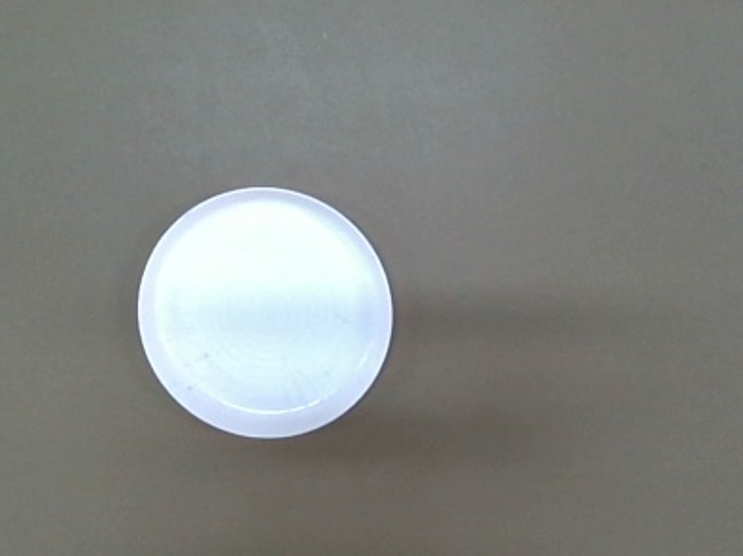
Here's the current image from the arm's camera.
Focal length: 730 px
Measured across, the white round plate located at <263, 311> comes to 18.6 cm.
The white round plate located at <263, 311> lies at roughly 54.4 cm from the camera.
